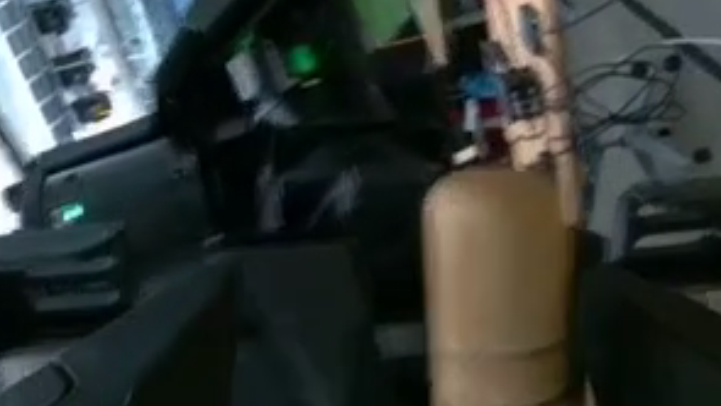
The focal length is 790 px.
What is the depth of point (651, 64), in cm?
313.7
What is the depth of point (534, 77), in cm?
204.4
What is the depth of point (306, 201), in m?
0.186
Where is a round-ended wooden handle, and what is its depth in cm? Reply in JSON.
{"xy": [494, 233], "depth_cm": 9.2}
